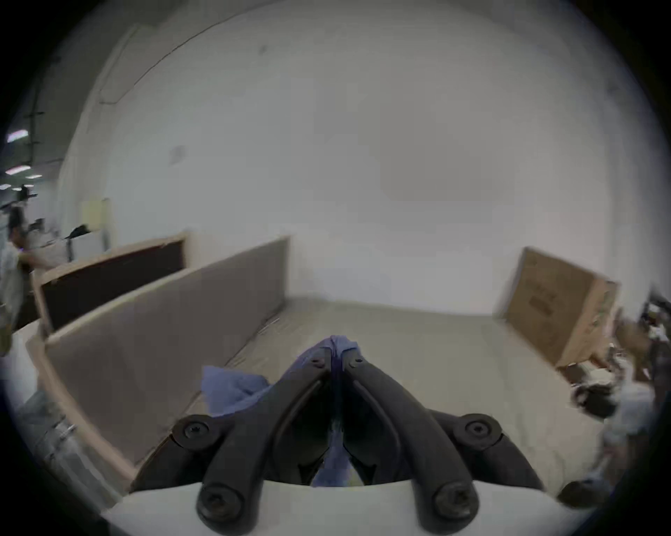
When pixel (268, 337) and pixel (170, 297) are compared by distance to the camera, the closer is pixel (170, 297).
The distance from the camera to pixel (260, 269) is 83.8 centimeters.
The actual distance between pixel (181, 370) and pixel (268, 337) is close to 44.7 centimeters.
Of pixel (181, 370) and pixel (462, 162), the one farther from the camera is pixel (462, 162).
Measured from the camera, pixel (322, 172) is 102.3 centimeters away.
